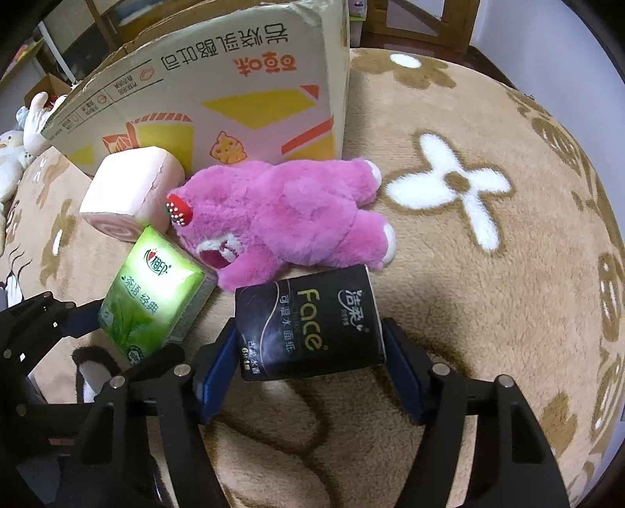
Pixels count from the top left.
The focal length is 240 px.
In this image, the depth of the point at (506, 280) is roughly 0.111 m.
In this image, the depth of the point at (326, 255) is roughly 0.105 m.
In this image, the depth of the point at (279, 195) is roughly 0.099 m.
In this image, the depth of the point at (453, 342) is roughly 0.106 m.
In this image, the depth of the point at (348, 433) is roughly 0.098 m.
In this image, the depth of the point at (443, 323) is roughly 0.110 m.
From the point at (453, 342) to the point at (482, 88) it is 0.276 m.
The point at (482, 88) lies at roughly 0.169 m from the camera.
